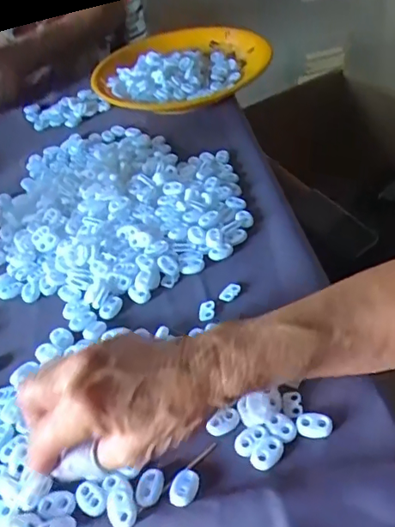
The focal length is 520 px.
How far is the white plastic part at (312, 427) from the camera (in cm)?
33.3
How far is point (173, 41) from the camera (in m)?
0.687
